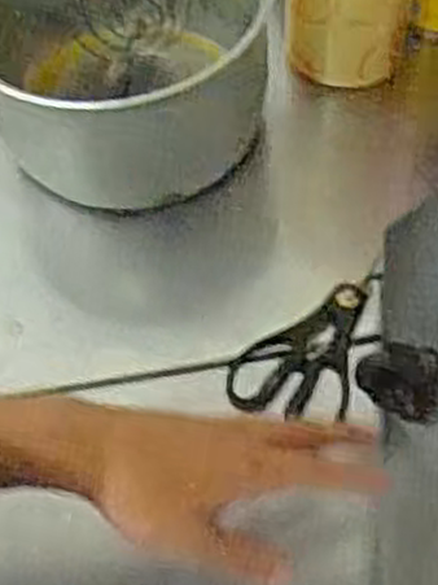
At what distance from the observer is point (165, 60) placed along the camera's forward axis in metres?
0.847

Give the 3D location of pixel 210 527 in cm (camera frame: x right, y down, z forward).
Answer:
(-0.4, 11.7, 50.3)

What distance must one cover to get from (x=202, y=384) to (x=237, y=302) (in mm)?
178

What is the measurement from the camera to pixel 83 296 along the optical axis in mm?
874

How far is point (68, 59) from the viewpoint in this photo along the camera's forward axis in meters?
0.834

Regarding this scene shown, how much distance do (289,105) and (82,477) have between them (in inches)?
17.44

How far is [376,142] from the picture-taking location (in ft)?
2.705

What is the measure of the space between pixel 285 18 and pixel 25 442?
0.450 meters

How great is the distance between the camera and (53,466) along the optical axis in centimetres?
48.6

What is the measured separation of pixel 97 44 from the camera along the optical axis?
33.01 inches

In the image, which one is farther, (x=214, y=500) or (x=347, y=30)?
(x=347, y=30)

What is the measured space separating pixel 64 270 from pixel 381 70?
32.8 cm

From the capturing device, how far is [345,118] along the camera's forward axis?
82.5cm

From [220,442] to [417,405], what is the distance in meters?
0.145

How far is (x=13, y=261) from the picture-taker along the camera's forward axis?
0.859 m

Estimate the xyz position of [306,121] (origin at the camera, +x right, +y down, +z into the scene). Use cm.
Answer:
(7.6, -14.8, 83.2)

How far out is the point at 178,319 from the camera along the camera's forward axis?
2.870 feet

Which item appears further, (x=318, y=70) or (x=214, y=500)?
(x=318, y=70)

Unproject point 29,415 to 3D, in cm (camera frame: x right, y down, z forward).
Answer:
(-9.3, 6.0, 49.3)

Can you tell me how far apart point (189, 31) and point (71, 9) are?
0.104 metres
